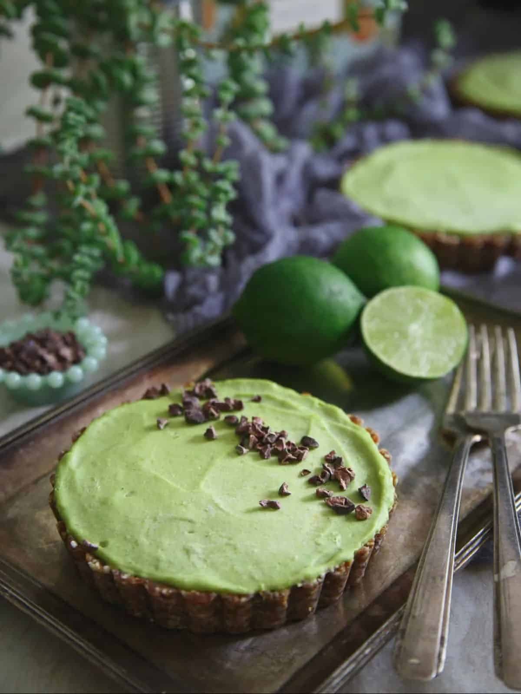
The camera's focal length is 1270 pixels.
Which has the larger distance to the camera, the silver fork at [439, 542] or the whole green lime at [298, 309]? the whole green lime
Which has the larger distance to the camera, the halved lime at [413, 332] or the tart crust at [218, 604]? the halved lime
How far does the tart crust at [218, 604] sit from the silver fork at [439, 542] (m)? 0.087 m
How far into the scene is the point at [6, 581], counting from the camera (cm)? 46.7 cm
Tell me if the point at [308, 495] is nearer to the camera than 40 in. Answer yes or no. yes
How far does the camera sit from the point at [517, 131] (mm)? 852 mm
